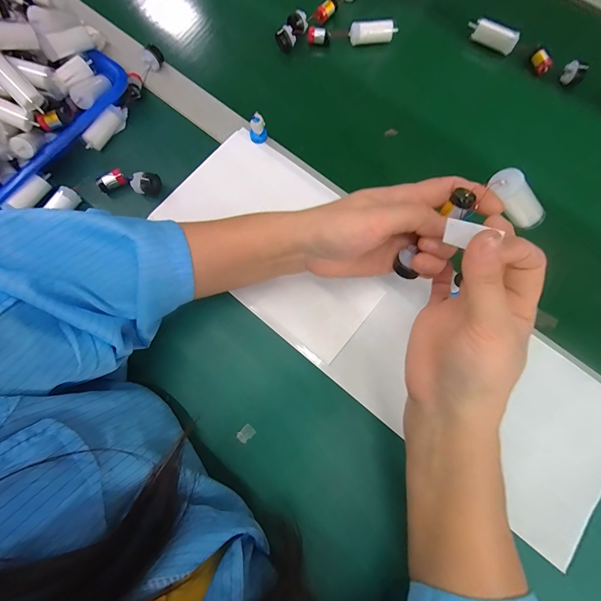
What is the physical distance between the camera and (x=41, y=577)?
140 mm

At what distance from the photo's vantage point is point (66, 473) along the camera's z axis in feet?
0.549

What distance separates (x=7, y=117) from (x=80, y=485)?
0.340 metres

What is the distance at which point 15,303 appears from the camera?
0.680 feet

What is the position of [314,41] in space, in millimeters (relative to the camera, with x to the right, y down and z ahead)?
(17, -316, 393)

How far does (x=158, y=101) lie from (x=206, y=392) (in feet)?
1.090

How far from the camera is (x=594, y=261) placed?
42.8 cm

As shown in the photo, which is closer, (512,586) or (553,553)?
(512,586)

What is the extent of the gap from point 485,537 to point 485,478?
33 mm

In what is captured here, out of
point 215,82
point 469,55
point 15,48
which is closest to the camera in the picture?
point 15,48

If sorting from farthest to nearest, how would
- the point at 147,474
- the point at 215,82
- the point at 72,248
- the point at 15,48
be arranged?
the point at 215,82 → the point at 15,48 → the point at 72,248 → the point at 147,474

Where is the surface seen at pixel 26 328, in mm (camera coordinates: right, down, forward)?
(-175, 18, 205)

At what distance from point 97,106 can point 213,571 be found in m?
0.429

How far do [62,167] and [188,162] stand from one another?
0.439 ft

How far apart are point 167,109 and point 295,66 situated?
178mm

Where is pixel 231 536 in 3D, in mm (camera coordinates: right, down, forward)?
(-44, 150, 204)

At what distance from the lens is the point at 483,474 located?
185mm

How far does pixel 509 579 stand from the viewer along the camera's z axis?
183 mm

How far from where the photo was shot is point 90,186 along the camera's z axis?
33.5cm

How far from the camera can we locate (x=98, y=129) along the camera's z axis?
1.138 feet

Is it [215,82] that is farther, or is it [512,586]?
[215,82]

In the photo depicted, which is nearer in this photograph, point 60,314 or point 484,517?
point 484,517

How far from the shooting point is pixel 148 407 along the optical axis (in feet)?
0.833
